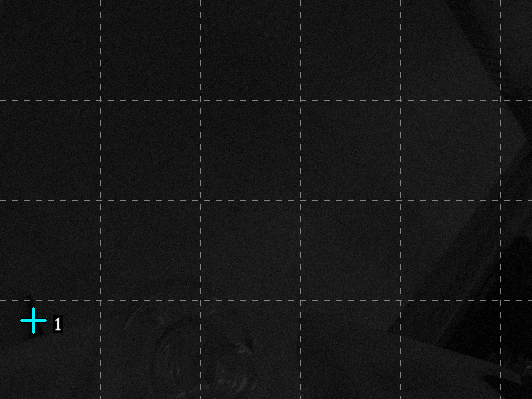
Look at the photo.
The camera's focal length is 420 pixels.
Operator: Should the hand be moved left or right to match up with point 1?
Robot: left
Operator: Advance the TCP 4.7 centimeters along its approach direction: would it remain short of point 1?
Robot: Yes
